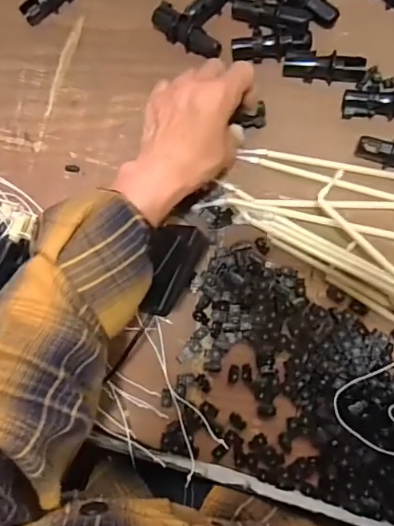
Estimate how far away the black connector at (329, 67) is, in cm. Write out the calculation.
Opposite edges: (282, 67), (366, 67)
Physical size ≈ 7.1 cm
Size in the image = 366 − 282 = 84 px
Focal length ≈ 490 px
Distance = focal length × physical size ÷ size in the image = 490 × 7.1 ÷ 84 = 41.4 cm
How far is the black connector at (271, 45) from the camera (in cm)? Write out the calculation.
Opposite edges: (231, 50), (312, 44)
Physical size ≈ 7.0 cm
Size in the image = √((312 − 231)² + (50 − 44)²) = 81 px
Distance = focal length × physical size ÷ size in the image = 490 × 7.0 ÷ 81 = 42.3 cm
